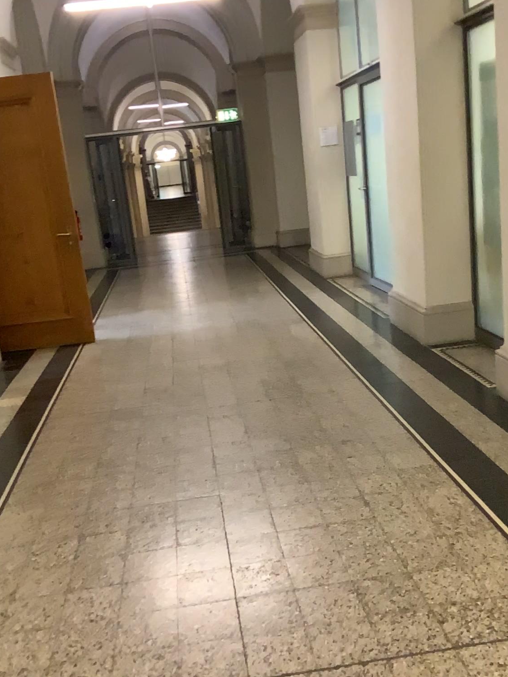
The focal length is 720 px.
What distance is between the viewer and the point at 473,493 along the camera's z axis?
118 inches

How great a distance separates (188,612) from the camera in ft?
7.89

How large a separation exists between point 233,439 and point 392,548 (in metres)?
1.38

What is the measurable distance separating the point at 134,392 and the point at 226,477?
1.61 m

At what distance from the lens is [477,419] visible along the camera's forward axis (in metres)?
3.80

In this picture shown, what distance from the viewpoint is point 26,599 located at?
101 inches

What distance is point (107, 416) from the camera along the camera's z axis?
4430 millimetres

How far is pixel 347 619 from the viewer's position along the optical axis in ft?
7.52

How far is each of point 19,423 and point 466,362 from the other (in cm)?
284

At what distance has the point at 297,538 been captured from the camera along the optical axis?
280 centimetres

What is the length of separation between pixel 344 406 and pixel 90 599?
2088 mm

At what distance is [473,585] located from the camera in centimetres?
241

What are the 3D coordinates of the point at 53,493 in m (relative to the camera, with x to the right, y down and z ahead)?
(-0.95, 0.74, 3.40)

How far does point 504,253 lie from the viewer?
3.84 meters

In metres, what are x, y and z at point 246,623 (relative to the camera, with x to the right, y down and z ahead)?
(-0.02, 0.92, 2.33)

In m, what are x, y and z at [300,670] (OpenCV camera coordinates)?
(0.13, 0.96, 2.09)
